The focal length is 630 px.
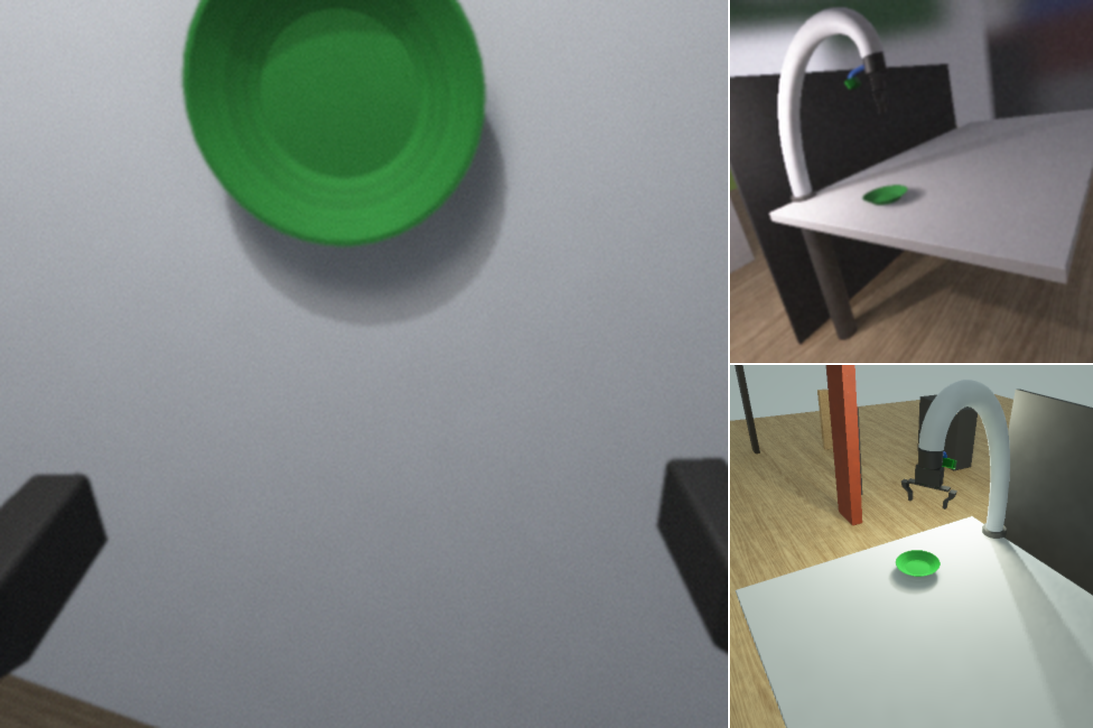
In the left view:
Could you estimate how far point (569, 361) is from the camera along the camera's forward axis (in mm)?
369

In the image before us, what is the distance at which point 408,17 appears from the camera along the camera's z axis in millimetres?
287

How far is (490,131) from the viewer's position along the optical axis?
0.315 meters

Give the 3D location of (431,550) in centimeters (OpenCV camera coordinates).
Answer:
(4.9, 12.9, 44.7)

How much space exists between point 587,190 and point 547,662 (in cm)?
36.2

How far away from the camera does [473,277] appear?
35.2cm

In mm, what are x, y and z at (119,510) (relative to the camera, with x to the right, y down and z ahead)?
(-163, 98, 455)

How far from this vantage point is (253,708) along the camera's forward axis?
539 millimetres

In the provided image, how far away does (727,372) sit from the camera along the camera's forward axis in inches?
14.26

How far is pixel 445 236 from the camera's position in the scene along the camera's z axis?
0.343 m

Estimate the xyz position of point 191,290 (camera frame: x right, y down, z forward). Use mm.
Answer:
(-97, -43, 374)

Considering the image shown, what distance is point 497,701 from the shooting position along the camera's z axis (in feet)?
1.681

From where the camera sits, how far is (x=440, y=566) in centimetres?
45.3
